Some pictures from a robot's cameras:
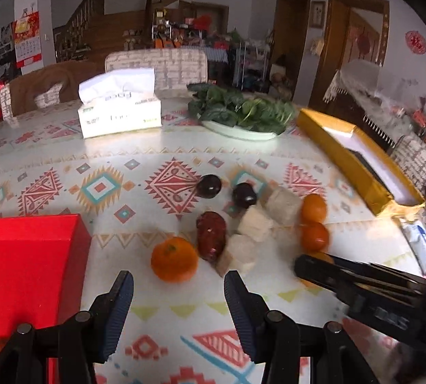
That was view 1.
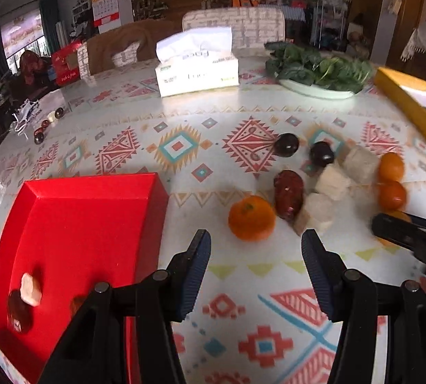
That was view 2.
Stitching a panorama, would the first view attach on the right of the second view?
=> yes
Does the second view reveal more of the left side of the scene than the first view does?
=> yes
